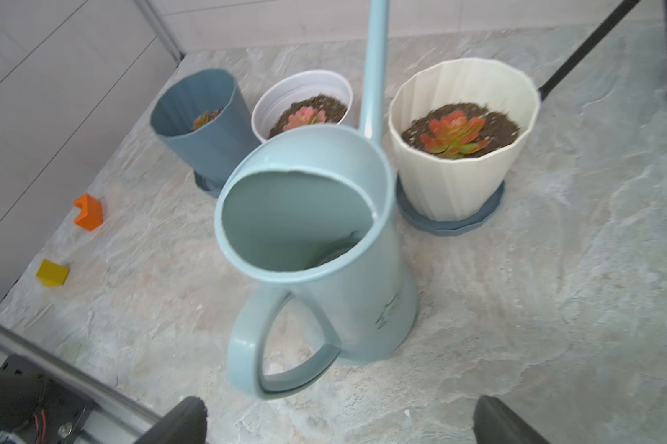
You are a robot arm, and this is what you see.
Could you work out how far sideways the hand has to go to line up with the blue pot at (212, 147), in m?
Left: 0.186 m.

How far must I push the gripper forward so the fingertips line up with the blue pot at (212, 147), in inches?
14.2 in.

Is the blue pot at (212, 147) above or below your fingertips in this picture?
Above.

